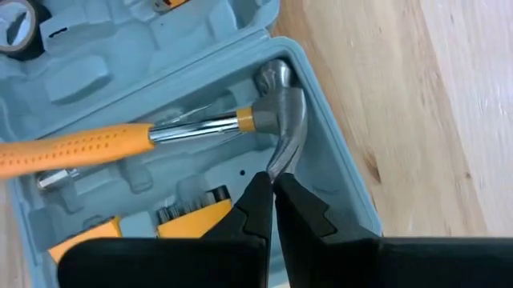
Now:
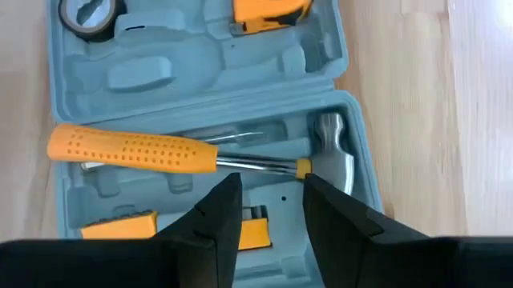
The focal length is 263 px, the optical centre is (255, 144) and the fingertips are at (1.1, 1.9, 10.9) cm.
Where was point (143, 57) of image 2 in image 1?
[75, 61]
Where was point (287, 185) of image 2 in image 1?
[244, 157]
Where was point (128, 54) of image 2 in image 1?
[63, 62]
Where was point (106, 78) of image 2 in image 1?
[45, 92]
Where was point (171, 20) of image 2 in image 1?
[92, 14]
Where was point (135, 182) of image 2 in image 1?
[96, 191]
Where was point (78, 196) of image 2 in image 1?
[46, 218]
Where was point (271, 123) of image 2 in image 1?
[218, 95]
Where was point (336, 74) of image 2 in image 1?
[267, 22]
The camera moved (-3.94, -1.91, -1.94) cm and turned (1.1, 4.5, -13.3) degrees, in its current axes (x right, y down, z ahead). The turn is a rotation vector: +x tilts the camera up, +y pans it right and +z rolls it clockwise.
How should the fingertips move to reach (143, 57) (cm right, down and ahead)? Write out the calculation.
Match in image 1: (75, 61)
Lens distortion: small
With the camera's turn undone = (75, 61) rotated by (-1.1, -4.5, 13.3) degrees = (70, 19)
Parallax in x = 70 - 143 = -73 px
Pixels from centre = 70 - 255 = -185 px
Depth = (focal length * move right - pixels from centre * move ahead) / parallax = (263 * (-3.94) - (-185) * (-1.94)) / (-73) = (-1036.22 - 358.9) / (-73) = -1395.12 / (-73) = 19.1 cm
Right of the camera: about -8.3 cm
Down from the camera: about -6.5 cm
From the fingertips = (right, down, depth) - fingertips = (-8.3, -6.5, 19.1) - (1.1, 1.9, 10.9) = (-9.4, -8.4, 8.2) cm
Would closing now pinch that exact spot? no
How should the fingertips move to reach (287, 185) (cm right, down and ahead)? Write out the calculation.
Match in image 1: (244, 157)
Lens distortion: small
With the camera's turn undone = (244, 157) rotated by (-1.1, -4.5, 13.3) degrees = (220, 157)
Parallax in x = 220 - 287 = -67 px
Pixels from centre = 220 - 255 = -35 px
Depth = (focal length * move right - pixels from centre * move ahead) / parallax = (263 * (-3.94) - (-35) * (-1.94)) / (-67) = (-1036.22 - 67.9) / (-67) = -1104.12 / (-67) = 16.5 cm
Right of the camera = (x - centre x) * depth / focal length = (287 - 255) * 16.5 / 263 = 2.0 cm
Down from the camera = (y - centre y) * depth / focal length = (185 - 144) * 16.5 / 263 = 2.6 cm
From the fingertips = (right, down, depth) - fingertips = (2.0, 2.6, 16.5) - (1.1, 1.9, 10.9) = (0.9, 0.7, 5.6) cm
Would closing now pinch that exact spot? no
